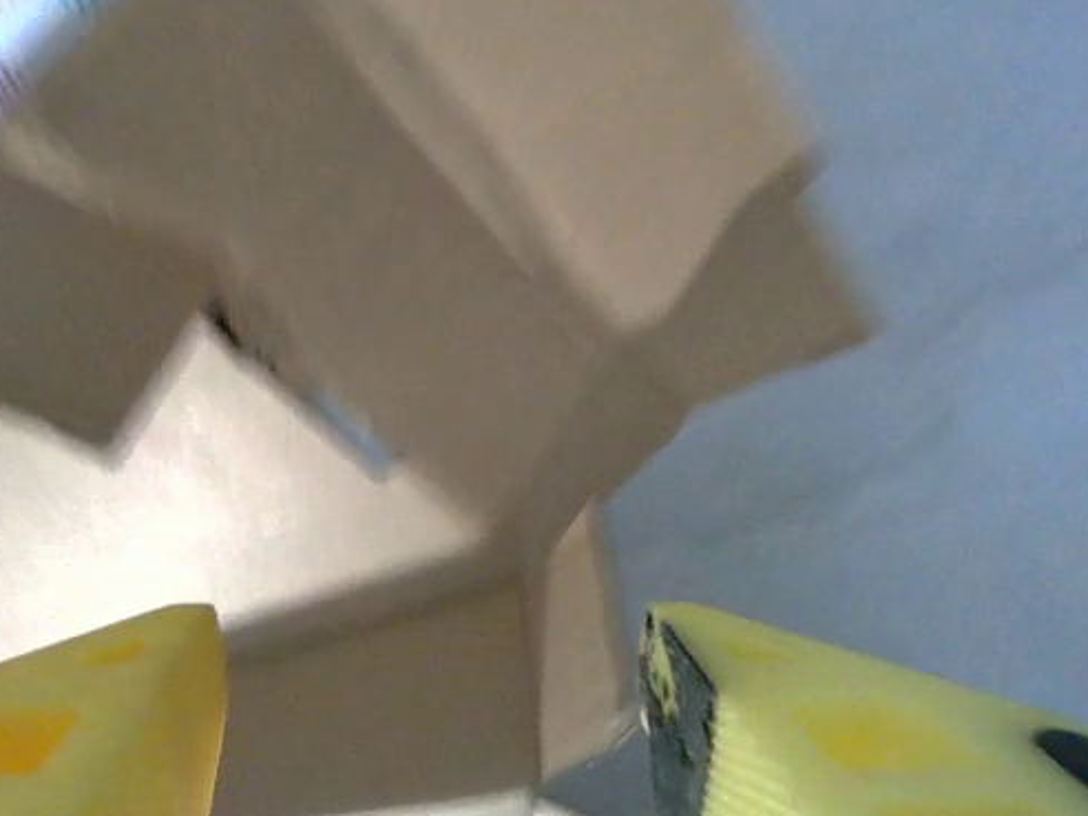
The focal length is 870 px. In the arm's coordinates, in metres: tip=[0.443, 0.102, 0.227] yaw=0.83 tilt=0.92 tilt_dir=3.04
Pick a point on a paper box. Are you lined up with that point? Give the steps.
Paper box: at (96, 317)
Going straight down, the gripper lands at: (873, 567)
Gap right in the picture ≈ -0.108 m
Gap up in the picture ≈ 0.057 m
Picture right, in the arm's axes = (cos(yaw), sin(yaw)) = (cos(0.83), sin(0.83)) = (0.675, 0.738)
Picture up, in the arm's axes = (-sin(yaw), cos(yaw)) = (-0.738, 0.675)
Move = gap right × picture right + gap up × picture up = -0.108 × (0.675, 0.738) + 0.057 × (-0.738, 0.675) = (-0.115, -0.041) m
New position = tip + move = (0.443, 0.102) + (-0.115, -0.041) = (0.328, 0.061) m
Distance to move = √((-0.115)² + (-0.041)²) = 0.122 m
Lined up (within 0.02 m)? 0.122 ≥ 0.02, so no
